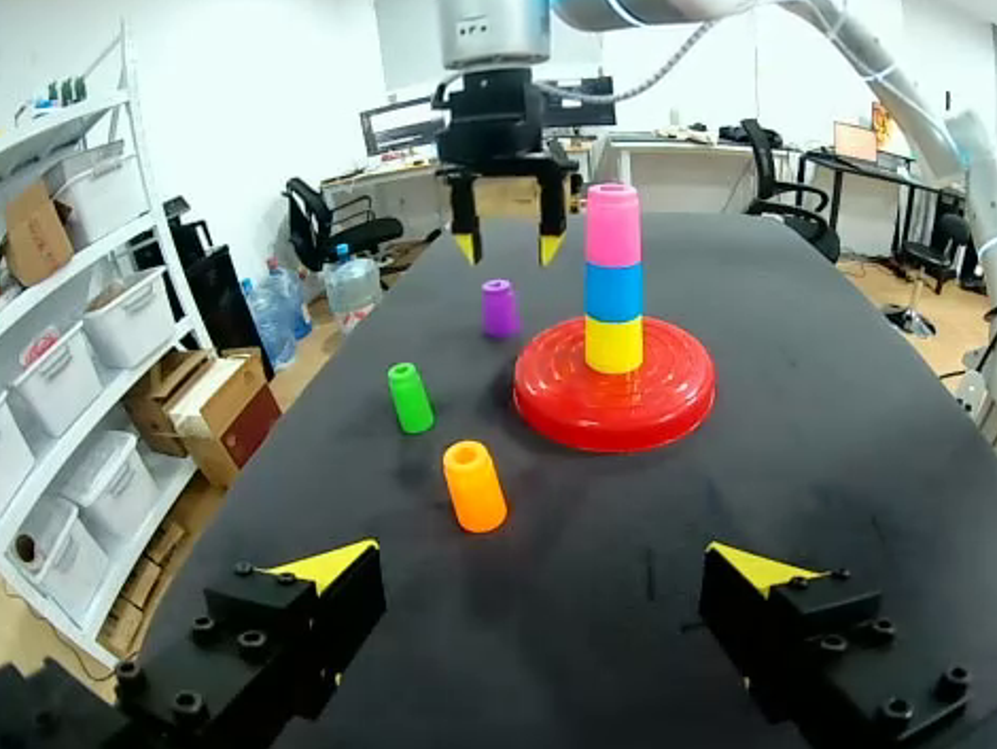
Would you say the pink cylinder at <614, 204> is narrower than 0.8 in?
No.
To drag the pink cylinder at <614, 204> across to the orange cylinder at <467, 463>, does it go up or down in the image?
Down.
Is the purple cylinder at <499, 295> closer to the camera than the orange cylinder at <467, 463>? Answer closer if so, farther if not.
Farther.
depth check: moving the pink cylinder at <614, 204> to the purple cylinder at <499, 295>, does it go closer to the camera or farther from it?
Farther.
